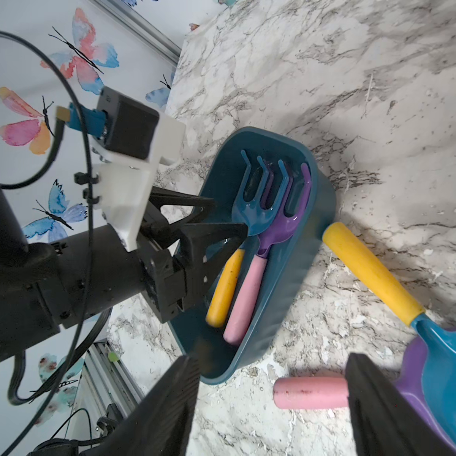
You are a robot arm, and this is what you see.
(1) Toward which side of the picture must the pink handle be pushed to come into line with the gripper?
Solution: left
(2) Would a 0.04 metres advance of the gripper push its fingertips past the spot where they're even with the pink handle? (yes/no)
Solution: no
